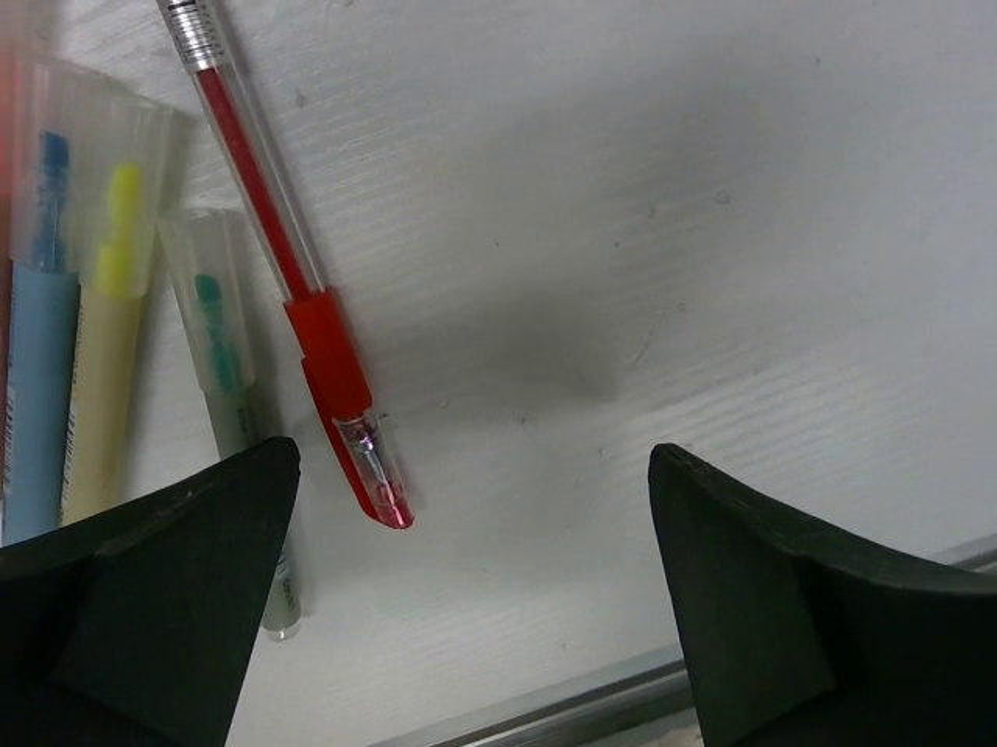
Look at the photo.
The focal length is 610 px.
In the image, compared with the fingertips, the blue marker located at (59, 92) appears higher.
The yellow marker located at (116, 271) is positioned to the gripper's left.
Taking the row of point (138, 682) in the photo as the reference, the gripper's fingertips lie above it.
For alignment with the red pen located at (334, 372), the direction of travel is left.
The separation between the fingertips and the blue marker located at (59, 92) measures 0.11 meters.
